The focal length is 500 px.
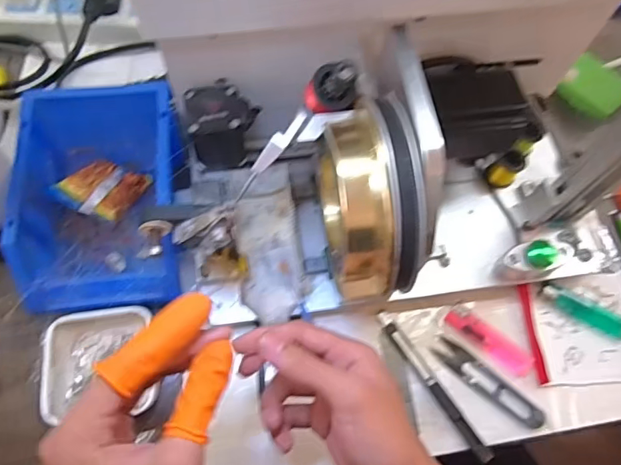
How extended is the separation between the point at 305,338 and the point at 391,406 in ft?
0.216

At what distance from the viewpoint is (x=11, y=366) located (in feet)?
1.365

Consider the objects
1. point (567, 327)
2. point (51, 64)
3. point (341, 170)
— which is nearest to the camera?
point (341, 170)

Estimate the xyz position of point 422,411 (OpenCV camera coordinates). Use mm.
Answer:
(92, 147, 408)

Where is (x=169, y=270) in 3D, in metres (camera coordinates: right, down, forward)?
(-0.112, 0.031, 0.397)

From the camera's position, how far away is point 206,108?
381 millimetres

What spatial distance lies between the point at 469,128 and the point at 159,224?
285mm

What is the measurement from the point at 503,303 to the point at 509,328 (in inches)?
0.90

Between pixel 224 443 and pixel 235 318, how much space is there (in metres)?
0.100

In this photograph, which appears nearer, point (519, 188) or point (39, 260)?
point (39, 260)

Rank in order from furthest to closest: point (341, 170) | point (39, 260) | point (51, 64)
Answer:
point (51, 64)
point (39, 260)
point (341, 170)

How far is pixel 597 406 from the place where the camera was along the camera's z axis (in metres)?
0.418

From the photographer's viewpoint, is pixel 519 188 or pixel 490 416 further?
pixel 519 188

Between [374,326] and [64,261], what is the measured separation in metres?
0.267

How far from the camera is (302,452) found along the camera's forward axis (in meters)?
0.398

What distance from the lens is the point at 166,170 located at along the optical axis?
0.398 metres

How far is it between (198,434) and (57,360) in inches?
8.33

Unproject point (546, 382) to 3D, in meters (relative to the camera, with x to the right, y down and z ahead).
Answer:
(0.195, 0.124, 0.412)

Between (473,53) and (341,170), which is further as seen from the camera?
(473,53)

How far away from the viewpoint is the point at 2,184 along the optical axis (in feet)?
1.281

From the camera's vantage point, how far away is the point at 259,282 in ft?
1.381

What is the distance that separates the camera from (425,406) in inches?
16.10

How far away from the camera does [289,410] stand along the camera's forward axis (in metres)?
0.325
